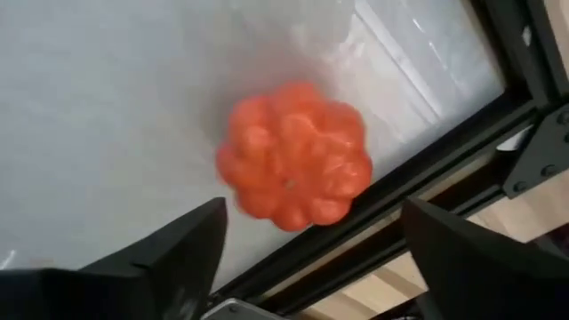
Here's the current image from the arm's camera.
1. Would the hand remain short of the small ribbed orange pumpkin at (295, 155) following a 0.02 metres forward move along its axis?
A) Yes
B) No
A
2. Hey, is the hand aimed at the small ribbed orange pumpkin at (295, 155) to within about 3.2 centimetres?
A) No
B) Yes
B
